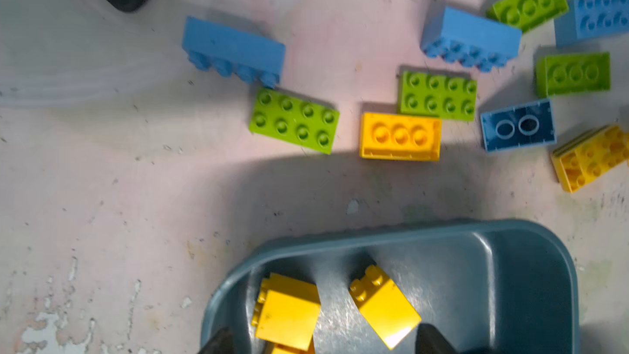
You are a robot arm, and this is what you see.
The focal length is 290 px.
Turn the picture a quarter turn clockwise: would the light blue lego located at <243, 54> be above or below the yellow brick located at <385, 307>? above
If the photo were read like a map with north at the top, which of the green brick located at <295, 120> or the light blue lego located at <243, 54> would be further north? the light blue lego
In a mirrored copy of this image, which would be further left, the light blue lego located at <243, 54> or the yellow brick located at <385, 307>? the yellow brick
